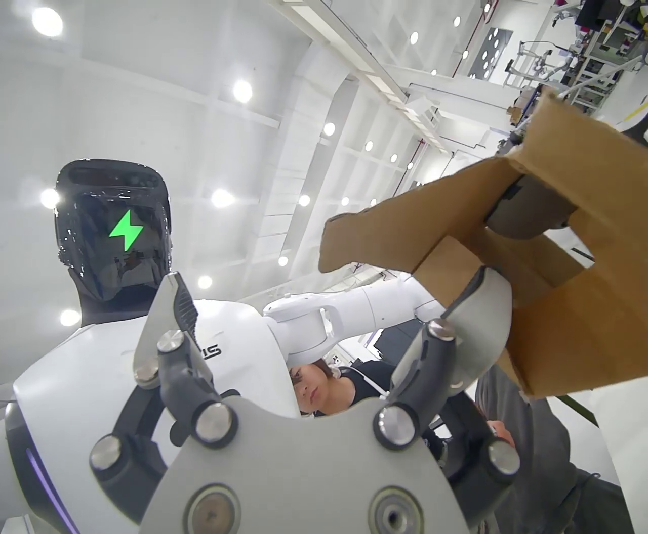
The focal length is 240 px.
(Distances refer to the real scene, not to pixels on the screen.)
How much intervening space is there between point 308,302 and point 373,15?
496.2cm

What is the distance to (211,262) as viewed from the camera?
4400 mm

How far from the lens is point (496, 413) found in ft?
1.57

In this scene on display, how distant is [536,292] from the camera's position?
116mm

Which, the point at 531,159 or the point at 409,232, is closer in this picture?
the point at 531,159

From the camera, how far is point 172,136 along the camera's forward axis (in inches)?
123.05

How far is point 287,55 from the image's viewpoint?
339.0 centimetres

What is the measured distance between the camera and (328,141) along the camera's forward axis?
438.1 centimetres

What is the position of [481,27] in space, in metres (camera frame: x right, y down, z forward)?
(3.407, -4.664, 4.280)

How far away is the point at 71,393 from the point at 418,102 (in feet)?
17.61

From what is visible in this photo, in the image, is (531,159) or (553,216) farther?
(553,216)

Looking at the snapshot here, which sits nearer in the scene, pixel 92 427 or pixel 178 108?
pixel 92 427

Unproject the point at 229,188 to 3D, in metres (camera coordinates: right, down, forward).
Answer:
(-1.369, -1.154, 3.932)

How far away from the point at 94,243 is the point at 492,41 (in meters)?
6.82

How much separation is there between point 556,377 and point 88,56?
12.712ft

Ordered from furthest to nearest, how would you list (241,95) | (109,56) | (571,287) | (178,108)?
(241,95) > (178,108) > (109,56) > (571,287)

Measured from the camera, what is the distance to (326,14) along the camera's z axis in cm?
287.5

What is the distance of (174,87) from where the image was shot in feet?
9.36

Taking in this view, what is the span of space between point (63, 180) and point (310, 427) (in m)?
0.44

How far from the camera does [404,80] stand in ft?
13.63

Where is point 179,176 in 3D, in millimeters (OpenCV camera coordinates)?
(-1911, -1194, 3413)

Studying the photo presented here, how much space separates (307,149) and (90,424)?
4.38 m

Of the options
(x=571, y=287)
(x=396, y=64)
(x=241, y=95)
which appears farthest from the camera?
(x=396, y=64)
